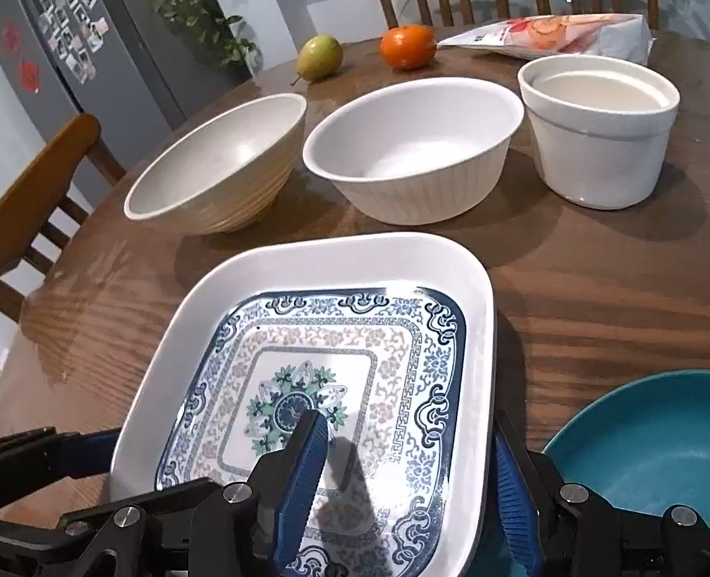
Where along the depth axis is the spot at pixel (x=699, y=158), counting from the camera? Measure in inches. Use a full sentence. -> The spot at pixel (x=699, y=158) sits 6.7 inches from the camera.
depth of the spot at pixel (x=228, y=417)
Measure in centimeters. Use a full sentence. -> In this image, the depth of the spot at pixel (x=228, y=417) is roughly 15.2 centimeters.
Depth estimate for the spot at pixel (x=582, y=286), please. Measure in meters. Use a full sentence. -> From the lens, the spot at pixel (x=582, y=286) is about 0.145 meters away.
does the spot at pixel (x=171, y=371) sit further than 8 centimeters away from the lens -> Yes
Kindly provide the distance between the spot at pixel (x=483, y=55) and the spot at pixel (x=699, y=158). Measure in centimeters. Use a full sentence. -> The spot at pixel (x=483, y=55) and the spot at pixel (x=699, y=158) are 27.1 centimeters apart.
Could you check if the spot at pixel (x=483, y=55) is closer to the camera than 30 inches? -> Yes
